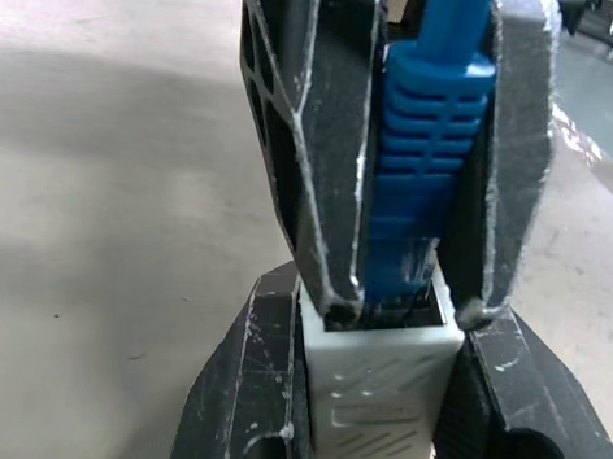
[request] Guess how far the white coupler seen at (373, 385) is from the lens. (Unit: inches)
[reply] 2.8 inches
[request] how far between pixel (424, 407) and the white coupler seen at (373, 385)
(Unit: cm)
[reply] 0.9 centimeters
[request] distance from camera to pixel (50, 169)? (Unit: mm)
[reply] 121 millimeters
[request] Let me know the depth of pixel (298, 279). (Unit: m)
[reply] 0.080 meters
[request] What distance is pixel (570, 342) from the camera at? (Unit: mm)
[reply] 118 millimeters
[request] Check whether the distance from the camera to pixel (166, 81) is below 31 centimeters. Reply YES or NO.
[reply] YES
